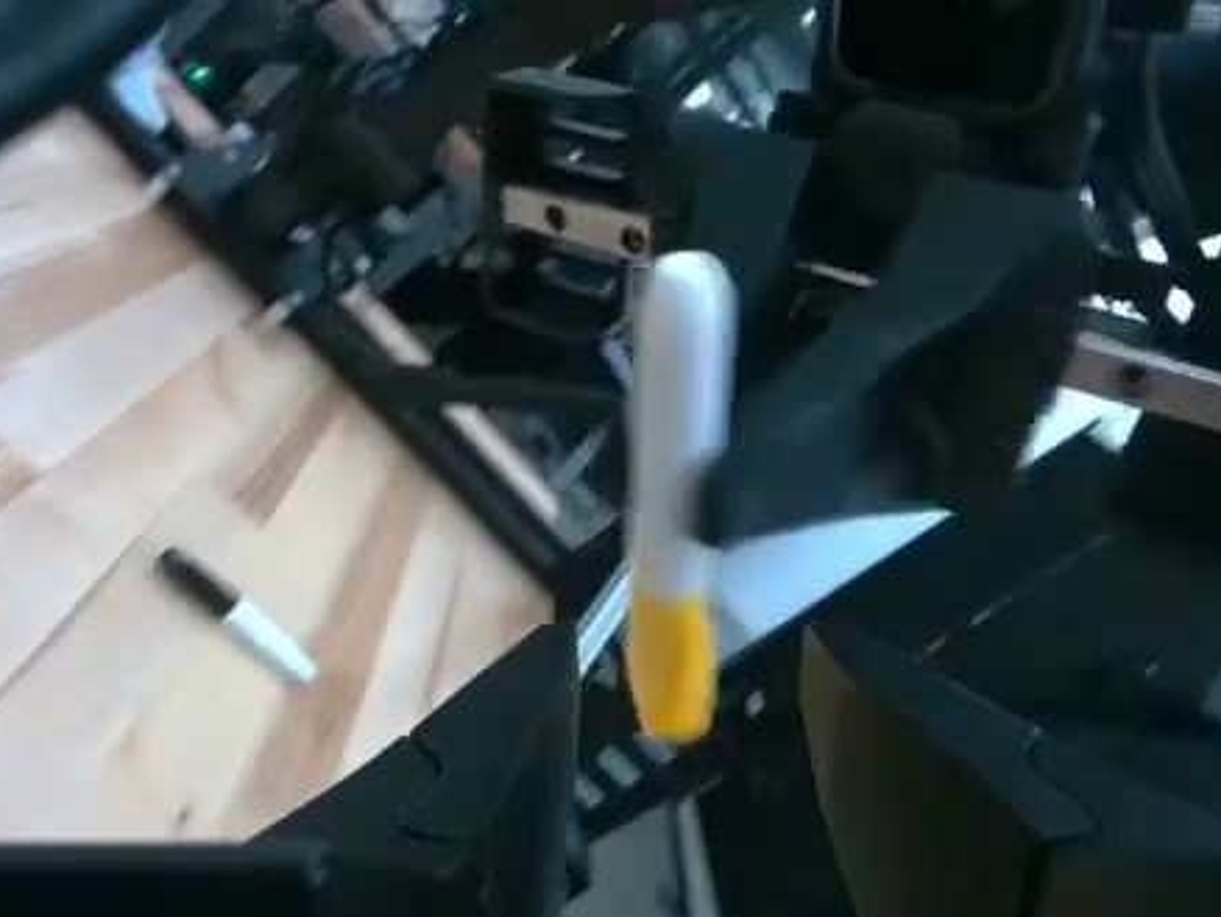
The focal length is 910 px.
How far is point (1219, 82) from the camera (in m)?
0.19
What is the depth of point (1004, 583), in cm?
267.1
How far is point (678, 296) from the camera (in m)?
0.11
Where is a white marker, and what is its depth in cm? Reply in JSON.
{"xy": [204, 589], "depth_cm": 40.0}
